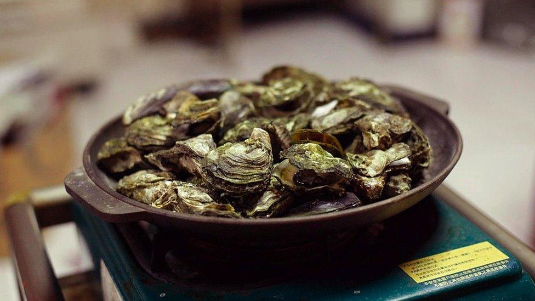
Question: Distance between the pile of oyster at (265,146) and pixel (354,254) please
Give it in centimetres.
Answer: 11.6 centimetres.

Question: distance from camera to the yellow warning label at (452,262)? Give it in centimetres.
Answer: 69.4 centimetres.

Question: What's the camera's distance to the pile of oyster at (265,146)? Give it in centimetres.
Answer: 69.3 centimetres.

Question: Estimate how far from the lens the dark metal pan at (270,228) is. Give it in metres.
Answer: 0.626 metres.

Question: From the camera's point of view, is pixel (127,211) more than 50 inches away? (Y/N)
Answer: N.

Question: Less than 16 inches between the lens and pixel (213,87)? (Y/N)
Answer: N.

